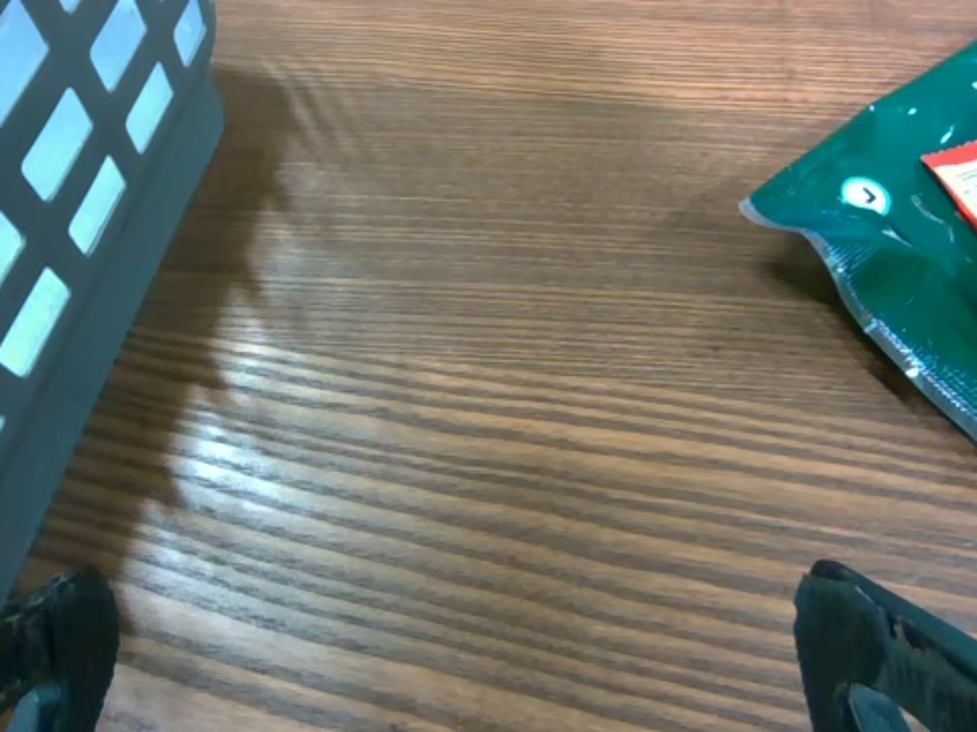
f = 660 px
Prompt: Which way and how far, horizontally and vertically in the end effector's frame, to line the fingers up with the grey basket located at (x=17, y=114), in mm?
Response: left 93 millimeters / up 59 millimeters

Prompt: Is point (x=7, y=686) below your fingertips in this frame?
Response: yes

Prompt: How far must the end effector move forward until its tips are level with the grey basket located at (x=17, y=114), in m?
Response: 0.078 meters

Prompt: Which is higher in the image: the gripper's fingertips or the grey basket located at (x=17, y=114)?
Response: the grey basket located at (x=17, y=114)

